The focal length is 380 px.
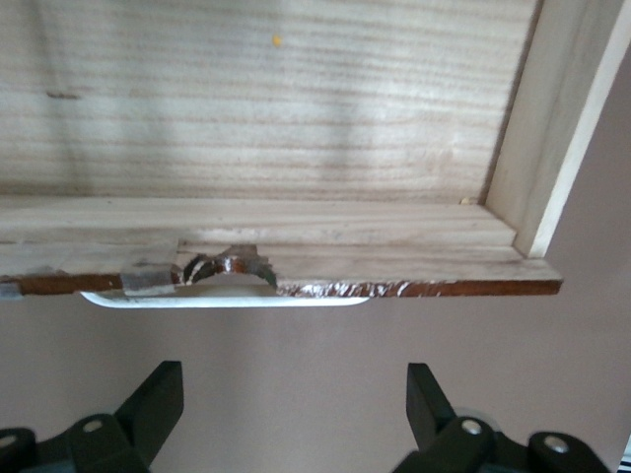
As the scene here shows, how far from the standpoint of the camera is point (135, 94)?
0.187 metres

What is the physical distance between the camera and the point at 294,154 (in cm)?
21.1

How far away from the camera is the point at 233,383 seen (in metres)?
0.407

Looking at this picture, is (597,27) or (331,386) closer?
(597,27)

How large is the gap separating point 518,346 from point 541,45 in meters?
0.347

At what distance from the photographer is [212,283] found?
19.8cm

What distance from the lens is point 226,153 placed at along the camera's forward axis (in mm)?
205

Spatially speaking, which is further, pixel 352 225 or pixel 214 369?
pixel 214 369

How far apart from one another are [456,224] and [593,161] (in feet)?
0.791

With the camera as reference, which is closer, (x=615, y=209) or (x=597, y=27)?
(x=597, y=27)

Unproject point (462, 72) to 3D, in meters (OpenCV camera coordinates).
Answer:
(0.077, -0.090, 0.202)

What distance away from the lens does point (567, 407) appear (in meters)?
0.483

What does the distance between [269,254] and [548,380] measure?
0.442 m

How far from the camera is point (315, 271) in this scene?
0.177 m

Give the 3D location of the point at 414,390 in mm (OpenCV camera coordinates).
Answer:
(35, 54, 138)

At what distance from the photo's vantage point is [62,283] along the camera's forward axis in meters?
0.158

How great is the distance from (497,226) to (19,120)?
0.253 metres

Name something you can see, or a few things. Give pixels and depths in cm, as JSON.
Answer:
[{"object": "white handle", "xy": [222, 299], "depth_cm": 20.3}]
